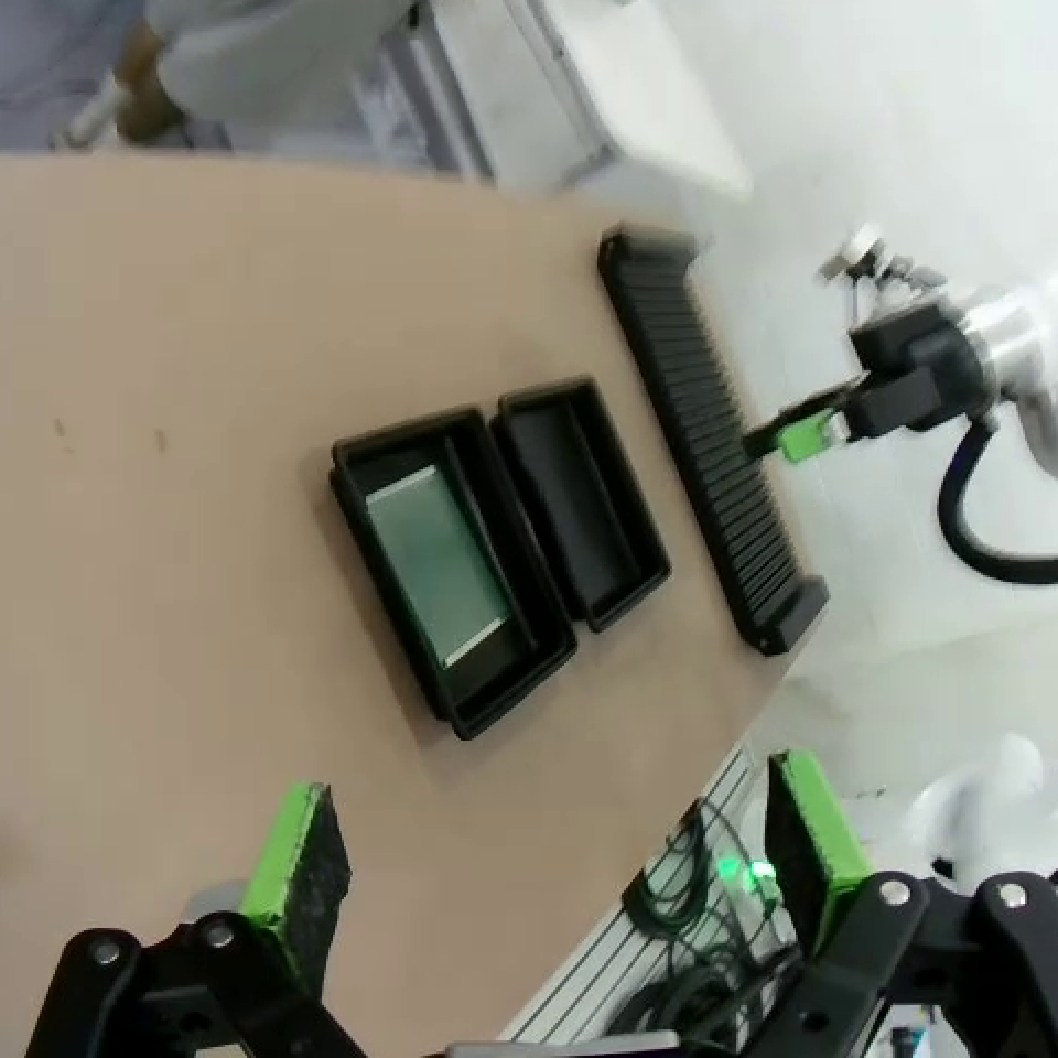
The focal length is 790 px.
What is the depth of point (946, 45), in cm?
145.9
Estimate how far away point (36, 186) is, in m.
0.332
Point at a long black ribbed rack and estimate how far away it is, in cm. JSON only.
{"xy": [776, 600], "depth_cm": 87.0}
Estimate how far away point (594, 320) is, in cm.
77.0
